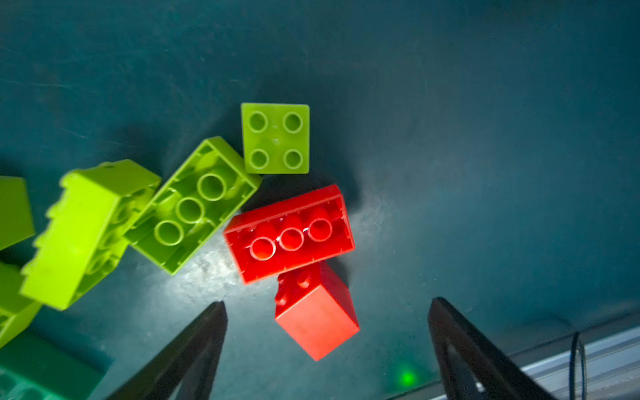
### State whether the long red brick at [288, 233] appears to the left or right of the gripper in the photo.
[A] left
[B] right
A

### So the gripper's too far from the long red brick at [288, 233] — which way should it move in the image, up or down?
[A] down
[B] up
B

### When the long red brick at [288, 233] is moved to the square red brick at [317, 318], is the motion up or down in the image?
[A] down
[B] up
A

